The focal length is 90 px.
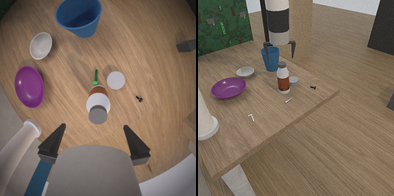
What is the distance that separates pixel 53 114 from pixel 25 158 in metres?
0.36

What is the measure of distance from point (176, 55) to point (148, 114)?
101.7 cm

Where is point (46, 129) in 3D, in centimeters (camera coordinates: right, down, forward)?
(-20.7, 12.9, 32.0)

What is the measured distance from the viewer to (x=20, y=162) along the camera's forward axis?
0.866ft

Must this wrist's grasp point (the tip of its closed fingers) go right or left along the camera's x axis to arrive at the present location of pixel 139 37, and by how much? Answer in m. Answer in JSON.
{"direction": "right", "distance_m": 0.517}

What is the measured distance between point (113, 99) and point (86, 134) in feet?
0.54

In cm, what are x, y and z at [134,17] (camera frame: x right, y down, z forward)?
(46.5, -100.8, 78.4)

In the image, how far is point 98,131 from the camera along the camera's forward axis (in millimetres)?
313

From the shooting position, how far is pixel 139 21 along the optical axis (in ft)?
2.61

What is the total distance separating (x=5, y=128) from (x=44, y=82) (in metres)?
0.38

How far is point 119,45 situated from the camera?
0.22m

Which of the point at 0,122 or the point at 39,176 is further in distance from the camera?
the point at 39,176

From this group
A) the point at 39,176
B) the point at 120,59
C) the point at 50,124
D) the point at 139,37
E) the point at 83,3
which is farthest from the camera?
the point at 39,176

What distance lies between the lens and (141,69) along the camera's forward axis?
240 mm

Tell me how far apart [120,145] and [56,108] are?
4.943 ft

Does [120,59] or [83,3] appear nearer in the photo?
[83,3]

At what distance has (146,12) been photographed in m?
0.73

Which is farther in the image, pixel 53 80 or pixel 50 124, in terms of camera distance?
pixel 50 124

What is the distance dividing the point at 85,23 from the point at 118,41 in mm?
106

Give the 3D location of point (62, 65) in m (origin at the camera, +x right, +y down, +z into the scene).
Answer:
(-0.103, -0.095, 0.239)

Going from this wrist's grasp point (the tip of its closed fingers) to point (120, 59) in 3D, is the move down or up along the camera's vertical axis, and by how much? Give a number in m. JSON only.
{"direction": "up", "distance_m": 0.144}

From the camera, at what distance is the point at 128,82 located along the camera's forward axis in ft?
0.83

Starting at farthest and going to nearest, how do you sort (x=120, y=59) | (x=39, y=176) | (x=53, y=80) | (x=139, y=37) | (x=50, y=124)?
(x=39, y=176) > (x=139, y=37) > (x=50, y=124) > (x=53, y=80) > (x=120, y=59)

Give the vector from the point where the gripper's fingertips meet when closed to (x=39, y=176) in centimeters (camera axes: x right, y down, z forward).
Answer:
(-100.4, 132.6, 81.7)

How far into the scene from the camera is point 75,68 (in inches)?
9.54

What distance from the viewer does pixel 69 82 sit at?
10.06 inches

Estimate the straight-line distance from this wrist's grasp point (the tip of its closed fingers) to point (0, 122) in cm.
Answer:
53.6
